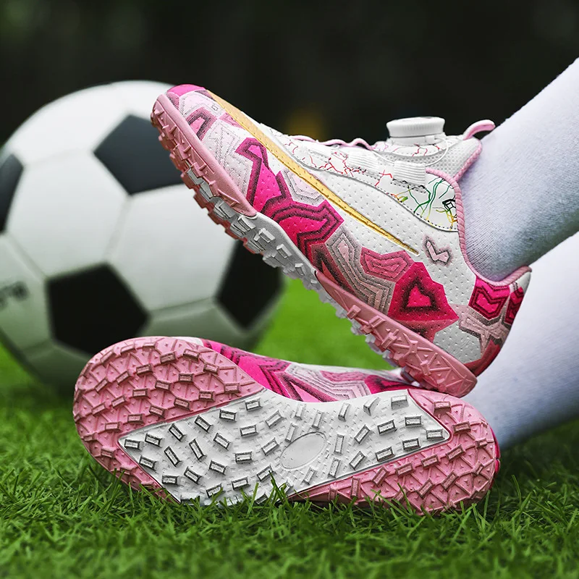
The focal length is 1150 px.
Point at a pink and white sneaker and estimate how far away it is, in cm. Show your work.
Position in the image: (276, 427)
Opposite edges: (77, 401), (496, 459)
Size in pixels = √((496 − 77)² + (459 − 401)²) = 423 px
Actual size ≈ 23.6 cm
Depth = focal length × actual size / size in pixels = 1150 × 23.6 / 423 = 64.2 cm
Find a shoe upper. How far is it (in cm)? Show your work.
Position in the image: (375, 218)
Opposite edges: (176, 88), (512, 317)
Size in pixels = √((512 − 176)² + (317 − 88)²) = 407 px
Actual size ≈ 23.2 cm
Depth = focal length × actual size / size in pixels = 1150 × 23.2 / 407 = 65.6 cm
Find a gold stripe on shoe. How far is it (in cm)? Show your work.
Position in the image: (305, 173)
Opposite edges: (208, 92), (417, 254)
Size in pixels = √((417 − 208)² + (254 − 92)²) = 264 px
Actual size ≈ 15.1 cm
Depth = focal length × actual size / size in pixels = 1150 × 15.1 / 264 = 65.8 cm
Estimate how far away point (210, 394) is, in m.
0.641
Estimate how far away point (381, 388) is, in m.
0.663
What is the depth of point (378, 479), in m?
0.637
